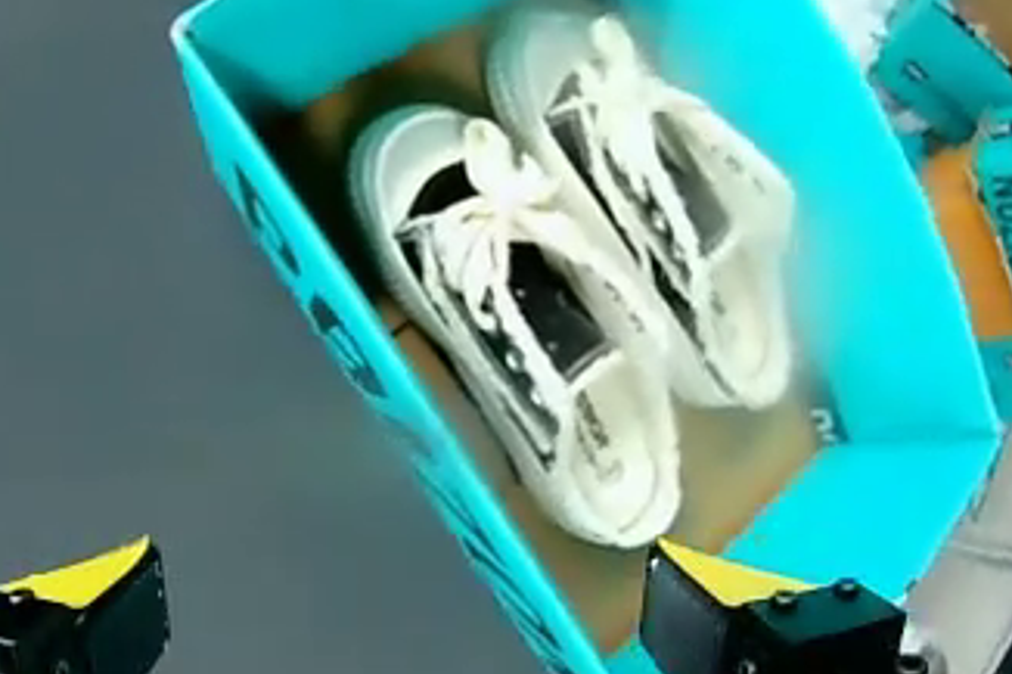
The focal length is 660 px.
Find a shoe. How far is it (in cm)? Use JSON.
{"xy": [547, 327], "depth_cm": 29.7}
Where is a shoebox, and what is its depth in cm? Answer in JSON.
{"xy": [299, 48], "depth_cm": 27.8}
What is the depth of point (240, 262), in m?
0.35
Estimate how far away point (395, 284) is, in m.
0.34
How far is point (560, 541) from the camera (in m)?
0.37
